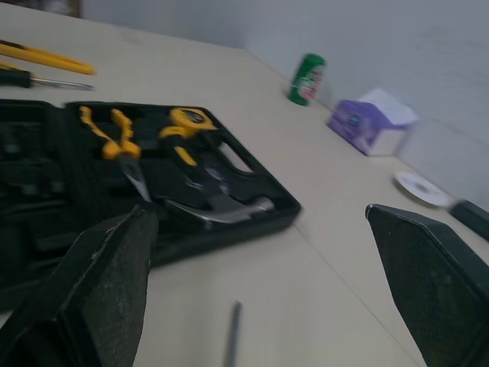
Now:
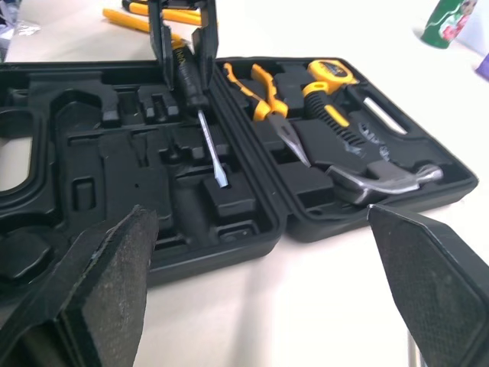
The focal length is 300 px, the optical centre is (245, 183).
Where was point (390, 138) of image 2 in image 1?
[233, 175]
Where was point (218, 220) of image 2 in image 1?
[38, 255]
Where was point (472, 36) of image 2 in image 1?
[327, 98]
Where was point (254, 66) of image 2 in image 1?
[113, 110]
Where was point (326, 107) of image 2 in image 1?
[176, 148]
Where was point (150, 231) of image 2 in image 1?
on the gripper
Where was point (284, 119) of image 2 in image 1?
[134, 159]
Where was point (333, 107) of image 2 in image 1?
[183, 148]
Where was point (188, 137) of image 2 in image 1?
[21, 175]
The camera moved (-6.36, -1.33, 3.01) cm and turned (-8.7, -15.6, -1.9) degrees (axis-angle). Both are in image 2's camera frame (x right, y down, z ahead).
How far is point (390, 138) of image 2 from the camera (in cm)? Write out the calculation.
In image 1: (233, 175)
Lens distortion: small
With the camera's turn undone = (233, 175) rotated by (8.7, 15.6, 1.9) degrees = (318, 129)
Disparity in x = 318 − 390 = -72 px
Pixels from centre = 318 − 245 = 73 px
Depth = (focal length × move right − pixels from centre × move ahead) ÷ disparity = (300 × (-6.36) − 73 × 3.01) ÷ (-72) = (-1908 − 219.73) ÷ (-72) = -2127.73 ÷ (-72) = 29.6 cm
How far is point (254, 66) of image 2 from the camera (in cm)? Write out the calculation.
In image 1: (113, 110)
Lens distortion: small
With the camera's turn undone = (113, 110) rotated by (8.7, 15.6, 1.9) degrees = (201, 64)
Disparity in x = 201 − 254 = -53 px
Pixels from centre = 201 − 245 = -44 px
Depth = (focal length × move right − pixels from centre × move ahead) ÷ disparity = (300 × (-6.36) − (-44) × 3.01) ÷ (-53) = (-1908 − (-132.44)) ÷ (-53) = -1775.56 ÷ (-53) = 33.5 cm
